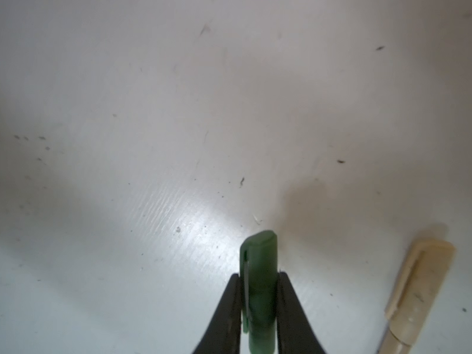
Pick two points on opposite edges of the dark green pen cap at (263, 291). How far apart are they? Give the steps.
Actual span ≈ 1.4 cm
Edge pixels: (243, 292), (276, 291)
Span in the image = sqrt((276 - 243)^2 + (292 - 291)^2) = 33 px
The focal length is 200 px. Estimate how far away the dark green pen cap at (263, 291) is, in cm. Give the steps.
Distance = focal length * actual span / span in the image = 200 * 1.4 / 33 = 8.5 cm
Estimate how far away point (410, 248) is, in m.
0.115
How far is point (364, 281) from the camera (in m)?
0.120
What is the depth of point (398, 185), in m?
0.111
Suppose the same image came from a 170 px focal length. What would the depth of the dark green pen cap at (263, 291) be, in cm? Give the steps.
Distance = focal length * actual span / span in the image = 170 * 1.4 / 33 = 7.2 cm
